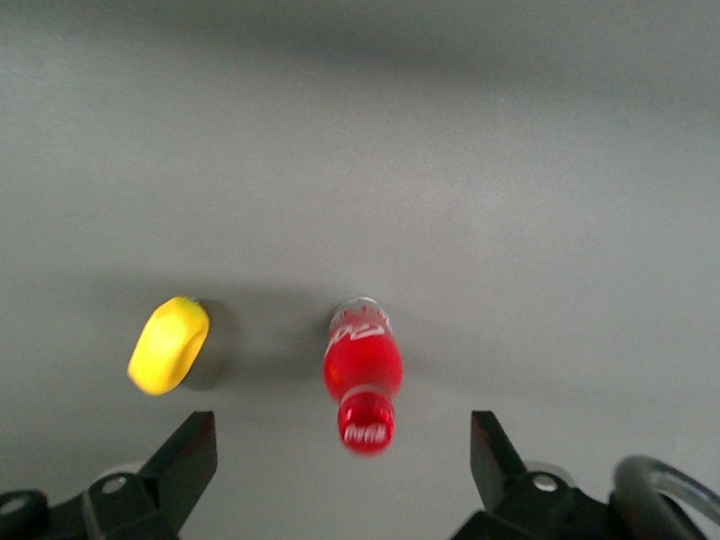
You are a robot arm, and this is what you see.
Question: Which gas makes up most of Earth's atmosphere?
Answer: Nitrogen

Question: how far between the grey table @ (x=506, y=170) and the point at (x=362, y=514)
(in cm) Reply in plain English.
Answer: The distance is about 33.9 centimeters.

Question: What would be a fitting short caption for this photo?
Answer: Gripper facing two colorful objects

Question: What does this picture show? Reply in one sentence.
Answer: A red bottle with white lettering and a smooth yellow object sit on a plain grey surface, with the black fingers of a gripper at the bottom edge.

Question: distance between the point at (x=55, y=398) and the point at (x=119, y=441)? (in cm) Reply in plain English.
Answer: Around 6.6 centimeters, point to point.

Question: Determine whether the point at (x=262, y=423) is positioned at a distance of less than 80 centimeters from the camera.
Answer: yes

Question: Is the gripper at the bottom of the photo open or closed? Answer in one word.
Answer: Open

